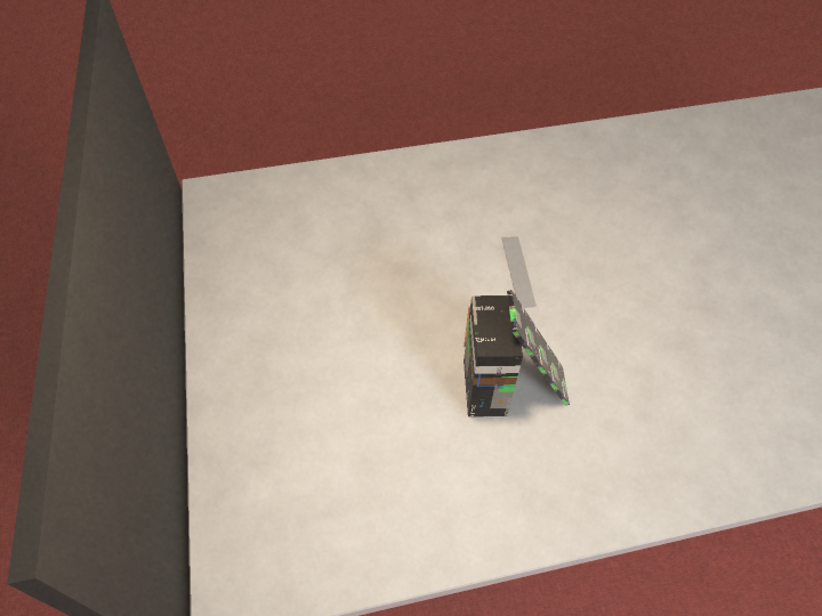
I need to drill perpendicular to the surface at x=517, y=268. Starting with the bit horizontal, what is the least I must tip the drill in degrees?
90°.

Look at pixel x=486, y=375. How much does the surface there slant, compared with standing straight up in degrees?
0°.

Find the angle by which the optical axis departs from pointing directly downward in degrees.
36°.

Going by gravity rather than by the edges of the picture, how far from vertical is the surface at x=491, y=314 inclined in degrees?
90°.

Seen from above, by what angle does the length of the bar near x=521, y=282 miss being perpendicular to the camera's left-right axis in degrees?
6°.

